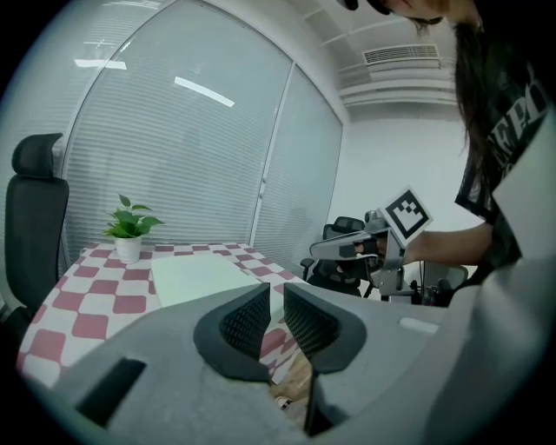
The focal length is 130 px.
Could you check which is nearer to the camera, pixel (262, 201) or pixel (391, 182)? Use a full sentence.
Of pixel (391, 182) and pixel (262, 201), the one nearer the lens is pixel (262, 201).
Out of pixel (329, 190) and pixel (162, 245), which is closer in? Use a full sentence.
Of pixel (329, 190) and pixel (162, 245), the lower depth value goes to pixel (162, 245).
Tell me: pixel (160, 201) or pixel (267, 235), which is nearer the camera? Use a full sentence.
In the depth comparison of pixel (160, 201) and pixel (267, 235), the closer one is pixel (160, 201).
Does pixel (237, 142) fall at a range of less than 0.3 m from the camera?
No
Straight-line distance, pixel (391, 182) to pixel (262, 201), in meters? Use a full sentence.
As the crow flies, pixel (391, 182) to pixel (262, 201) is 1.542 m.
